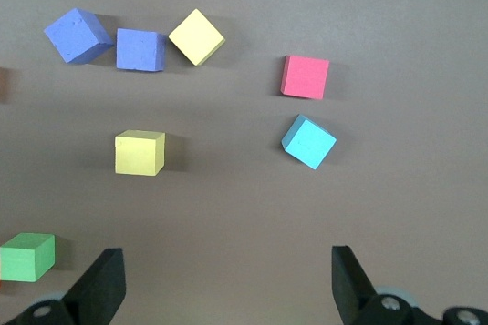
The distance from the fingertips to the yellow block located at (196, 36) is forty centimetres.
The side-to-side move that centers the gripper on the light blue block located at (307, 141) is ten centimetres to the right.
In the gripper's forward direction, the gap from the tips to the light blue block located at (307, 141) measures thirty-eight centimetres.
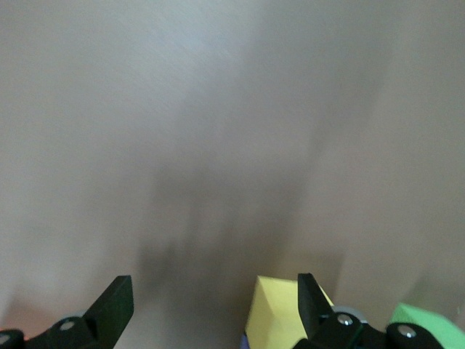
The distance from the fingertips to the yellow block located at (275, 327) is eight centimetres.
